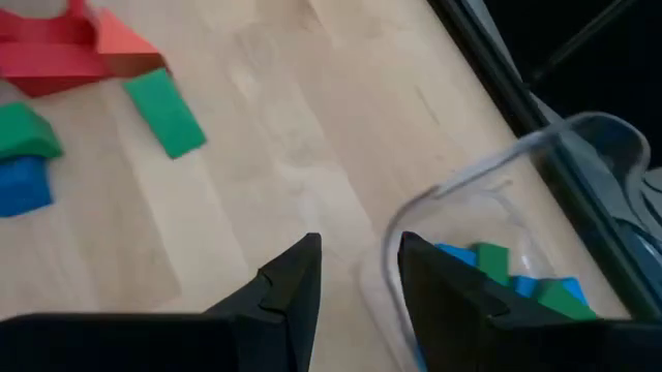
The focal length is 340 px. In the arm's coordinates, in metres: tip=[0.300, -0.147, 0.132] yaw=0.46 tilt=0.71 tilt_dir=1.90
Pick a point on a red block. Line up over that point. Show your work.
Red block: at (47, 68)
Where the gripper would land: (327, 277)
Offset right in the picture ≈ -0.202 m
Offset up in the picture ≈ 0.138 m
Picture right, in the arm's axes = (cos(yaw), sin(yaw)) = (cos(0.46), sin(0.46)) = (0.896, 0.444)
Picture up, in the arm's axes = (-sin(yaw), cos(yaw)) = (-0.444, 0.896)
Move = offset right * picture right + offset up * picture up = -0.202 * (0.896, 0.444) + 0.138 * (-0.444, 0.896) = (-0.242, 0.034) m
Goal = tip + move = (0.300, -0.147) + (-0.242, 0.034) = (0.058, -0.113) m
Length of the move = sqrt((-0.242)^2 + 0.034^2) = 0.244 m
Lined up to begin with (within 0.02 m)? 0.244 >= 0.02, so no
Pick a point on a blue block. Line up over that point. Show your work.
Blue block: at (24, 179)
Where the gripper would land: (327, 277)
Offset right in the picture ≈ -0.193 m
Offset up in the picture ≈ 0.054 m
Picture right, in the arm's axes = (cos(yaw), sin(yaw)) = (cos(0.46), sin(0.46)) = (0.896, 0.444)
Picture up, in the arm's axes = (-sin(yaw), cos(yaw)) = (-0.444, 0.896)
Move = offset right * picture right + offset up * picture up = -0.193 * (0.896, 0.444) + 0.054 * (-0.444, 0.896) = (-0.197, -0.037) m
Goal = tip + move = (0.300, -0.147) + (-0.197, -0.037) = (0.103, -0.184) m
Length of the move = sqrt((-0.197)^2 + (-0.037)^2) = 0.200 m
Lined up to begin with (within 0.02 m)? 0.200 >= 0.02, so no
